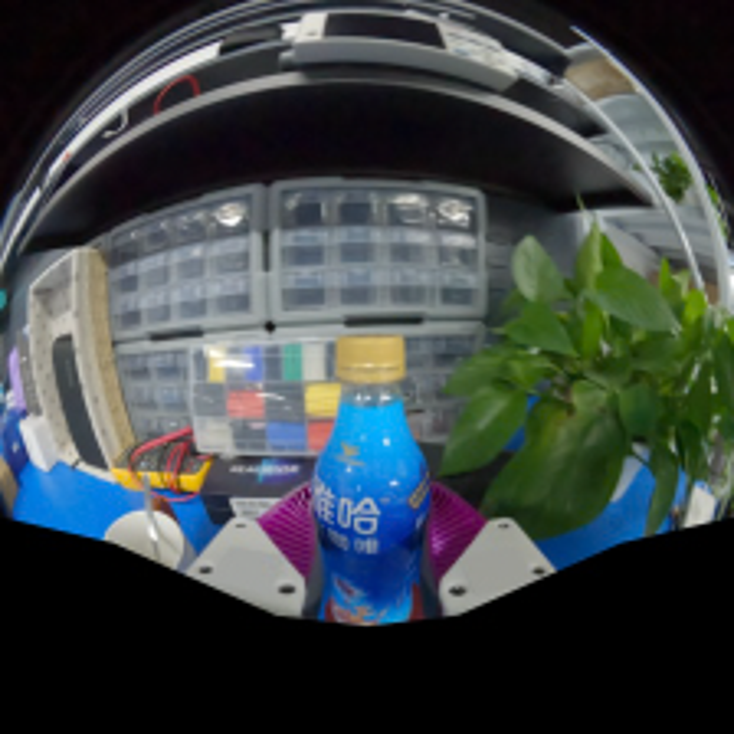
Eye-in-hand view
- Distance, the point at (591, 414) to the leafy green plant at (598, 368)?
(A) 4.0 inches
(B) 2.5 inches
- (B)
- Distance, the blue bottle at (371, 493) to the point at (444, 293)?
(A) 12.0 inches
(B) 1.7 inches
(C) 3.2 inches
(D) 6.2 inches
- (A)
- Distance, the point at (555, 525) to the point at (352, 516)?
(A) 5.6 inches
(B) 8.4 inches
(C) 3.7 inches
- (A)
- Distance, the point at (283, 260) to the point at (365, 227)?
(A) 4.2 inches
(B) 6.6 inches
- (A)
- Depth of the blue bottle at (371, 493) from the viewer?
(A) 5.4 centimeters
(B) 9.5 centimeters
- (B)
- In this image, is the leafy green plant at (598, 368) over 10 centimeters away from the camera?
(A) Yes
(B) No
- (A)
